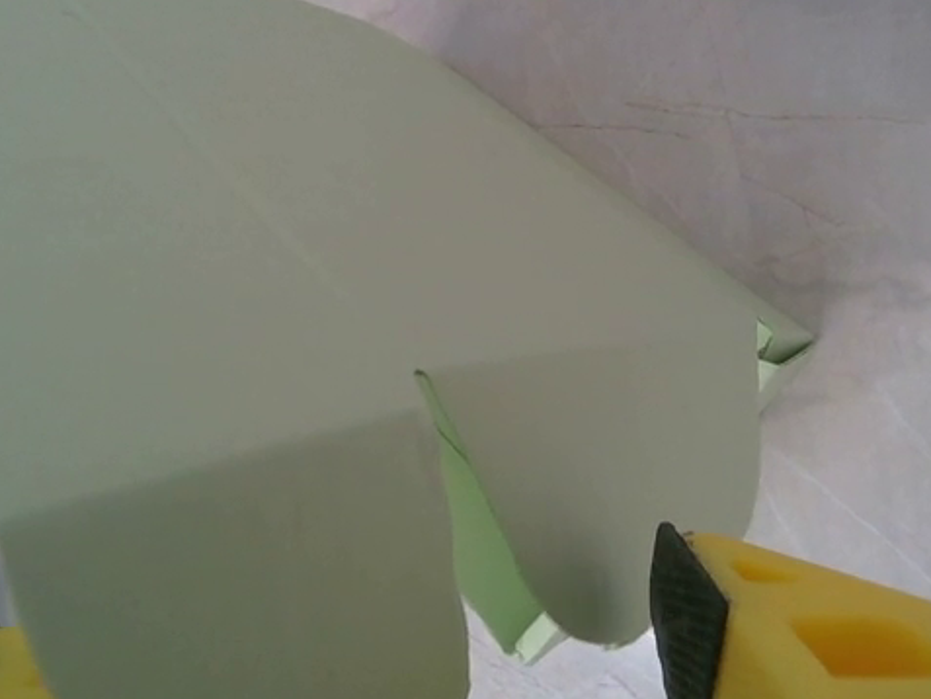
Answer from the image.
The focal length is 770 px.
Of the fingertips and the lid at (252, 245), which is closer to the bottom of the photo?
The fingertips.
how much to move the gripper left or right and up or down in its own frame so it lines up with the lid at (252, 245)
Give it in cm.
Left 2.6 cm, up 3.9 cm.
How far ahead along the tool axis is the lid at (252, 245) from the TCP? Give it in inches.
0.4 in.
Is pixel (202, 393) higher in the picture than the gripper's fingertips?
Yes.
